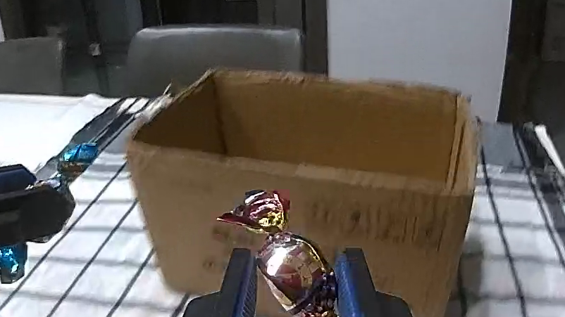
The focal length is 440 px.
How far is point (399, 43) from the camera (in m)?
1.36
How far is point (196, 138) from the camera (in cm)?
38.8
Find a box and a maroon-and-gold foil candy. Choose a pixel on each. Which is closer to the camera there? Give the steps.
Box: at (361, 150), depth ≈ 39.4 cm
Maroon-and-gold foil candy: at (295, 268), depth ≈ 12.1 cm
Comparison: 12.1 < 39.4
Closer to the camera: maroon-and-gold foil candy
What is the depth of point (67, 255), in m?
0.40
